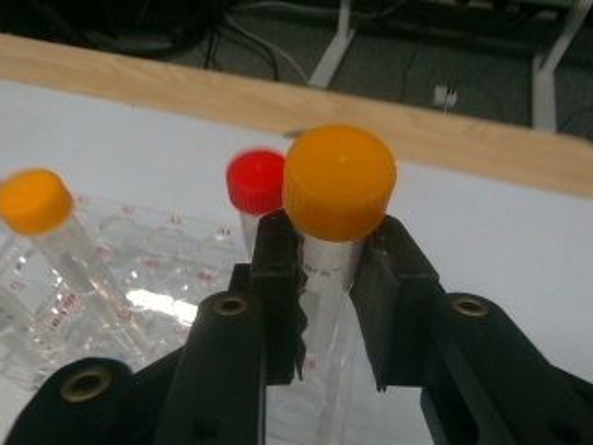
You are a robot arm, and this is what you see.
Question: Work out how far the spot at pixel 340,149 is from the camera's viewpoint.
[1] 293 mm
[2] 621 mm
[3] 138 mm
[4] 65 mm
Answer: 4

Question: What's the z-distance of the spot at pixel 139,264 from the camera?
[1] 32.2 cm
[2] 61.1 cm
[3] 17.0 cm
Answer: 3

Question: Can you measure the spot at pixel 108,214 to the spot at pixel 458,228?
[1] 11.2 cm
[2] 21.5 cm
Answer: 2

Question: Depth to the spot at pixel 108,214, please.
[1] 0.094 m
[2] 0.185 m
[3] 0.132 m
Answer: 2

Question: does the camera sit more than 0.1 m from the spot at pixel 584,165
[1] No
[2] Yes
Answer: 2

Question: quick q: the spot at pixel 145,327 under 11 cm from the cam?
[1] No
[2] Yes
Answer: 1

